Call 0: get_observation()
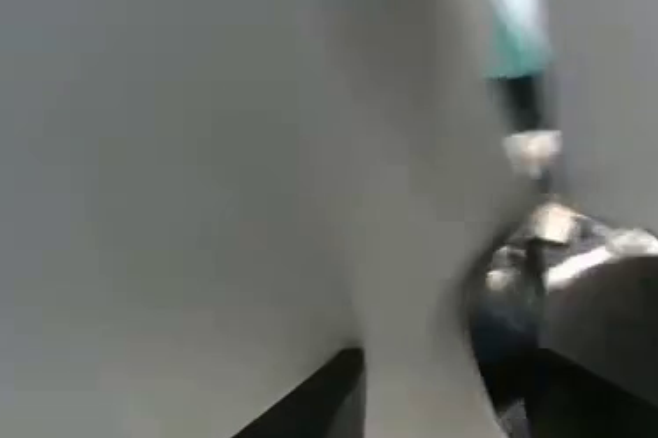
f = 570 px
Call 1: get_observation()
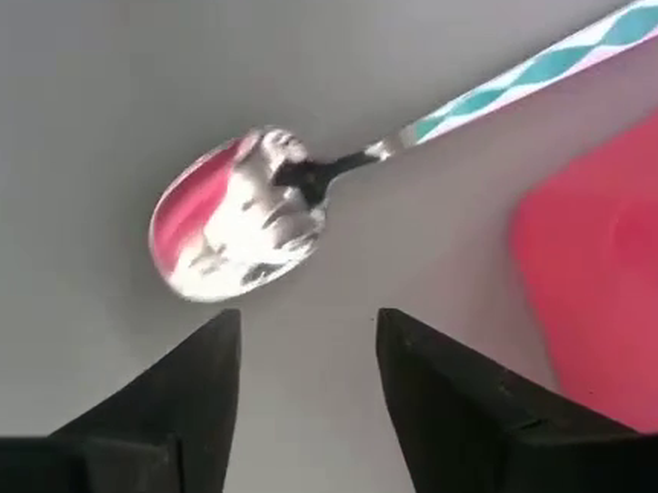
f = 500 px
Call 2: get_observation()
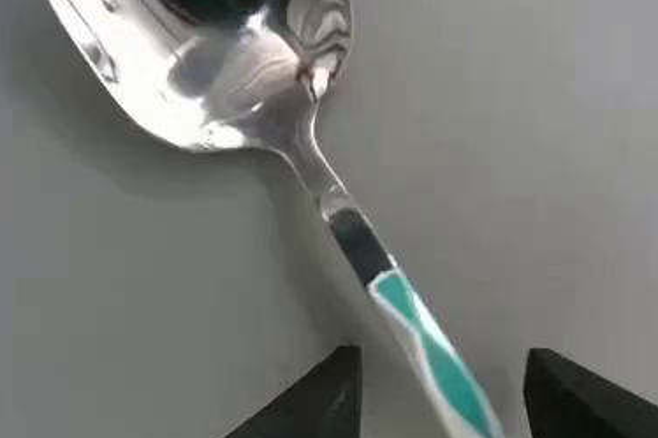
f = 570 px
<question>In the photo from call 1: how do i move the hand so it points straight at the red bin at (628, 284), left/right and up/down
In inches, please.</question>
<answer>3.3 in right; 0.0 in up</answer>
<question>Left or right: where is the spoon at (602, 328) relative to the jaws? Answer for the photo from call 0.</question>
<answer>Right</answer>
